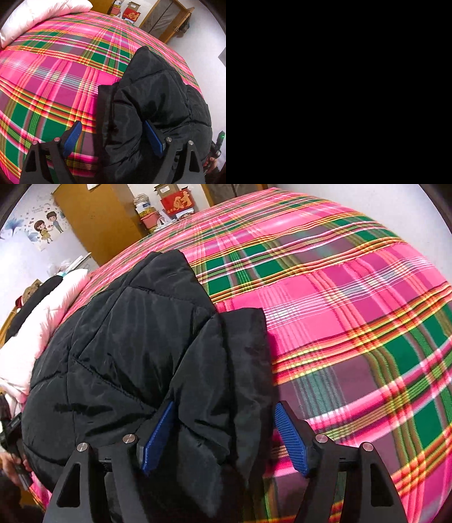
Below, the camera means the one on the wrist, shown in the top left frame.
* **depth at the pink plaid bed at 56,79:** 15 cm
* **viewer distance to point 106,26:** 39 cm
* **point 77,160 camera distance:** 10 cm
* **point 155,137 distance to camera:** 7 cm
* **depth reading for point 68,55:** 19 cm
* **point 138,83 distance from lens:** 11 cm
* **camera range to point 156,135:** 8 cm
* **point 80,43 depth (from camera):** 22 cm
